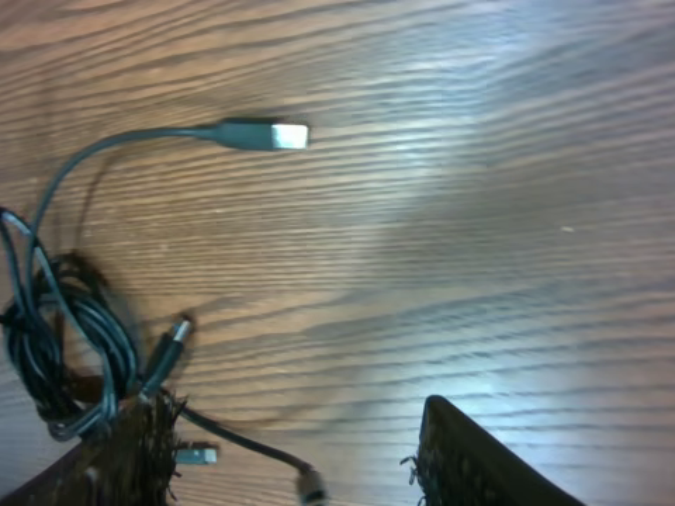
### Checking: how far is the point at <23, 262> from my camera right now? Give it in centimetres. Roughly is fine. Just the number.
28

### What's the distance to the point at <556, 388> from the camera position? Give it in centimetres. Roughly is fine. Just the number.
20

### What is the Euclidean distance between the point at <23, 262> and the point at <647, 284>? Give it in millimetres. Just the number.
338

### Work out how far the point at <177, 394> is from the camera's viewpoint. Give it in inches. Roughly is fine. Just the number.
11

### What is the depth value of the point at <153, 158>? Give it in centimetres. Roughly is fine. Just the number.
23

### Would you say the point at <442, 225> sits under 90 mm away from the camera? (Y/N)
N

